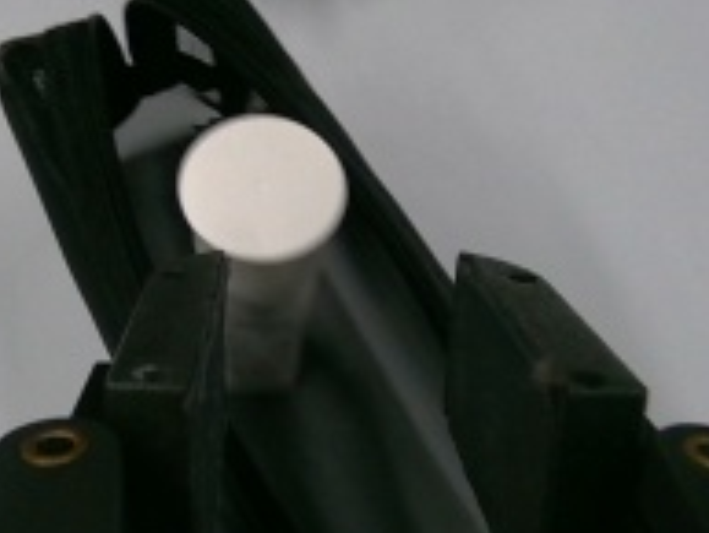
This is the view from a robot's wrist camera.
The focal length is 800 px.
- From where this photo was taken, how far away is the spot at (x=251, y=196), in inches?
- Around 5.6 in
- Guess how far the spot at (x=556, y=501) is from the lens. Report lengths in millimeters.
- Around 77 mm
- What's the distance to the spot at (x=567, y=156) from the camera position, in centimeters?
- Around 24.4 cm
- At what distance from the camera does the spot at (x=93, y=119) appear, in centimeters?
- Around 16.2 cm
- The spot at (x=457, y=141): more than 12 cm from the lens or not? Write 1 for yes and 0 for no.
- 1
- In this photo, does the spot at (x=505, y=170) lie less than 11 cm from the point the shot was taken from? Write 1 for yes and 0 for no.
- 0
